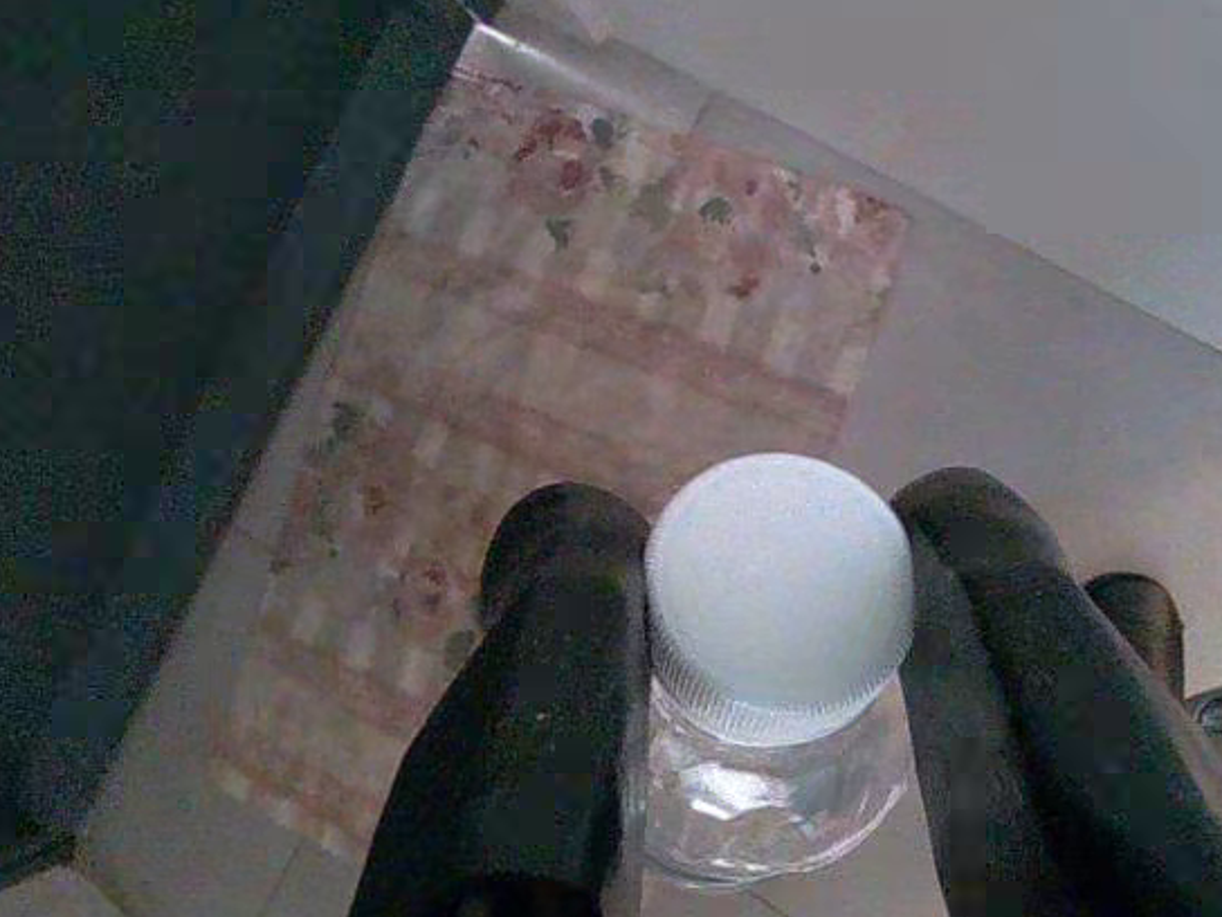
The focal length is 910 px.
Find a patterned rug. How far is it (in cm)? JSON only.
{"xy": [616, 304], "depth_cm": 70.2}
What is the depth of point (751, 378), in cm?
67.9
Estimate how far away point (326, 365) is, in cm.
76.0
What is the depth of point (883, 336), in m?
0.656
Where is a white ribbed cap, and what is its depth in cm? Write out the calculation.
Position in the image: (780, 569)
Edge pixels: (771, 454), (790, 743)
Apparent size = √((790 - 771)² + (743 - 454)²) = 290 px
Actual size ≈ 3.0 cm
Distance = focal length · actual size / apparent size = 910 · 3.0 / 290 = 9.4 cm
